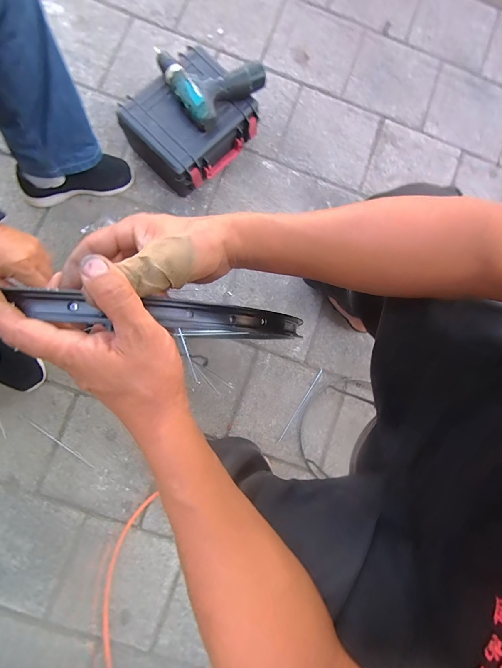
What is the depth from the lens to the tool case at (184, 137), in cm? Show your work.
Edges: (153, 171), (261, 63)
Real size across the view ≈ 36.2 cm
Apparent size = √((261 − 153)² + (171 − 63)²) = 153 px
Focal length ≈ 320 px
Depth = focal length × real size / apparent size = 320 × 36.2 / 153 = 75.7 cm
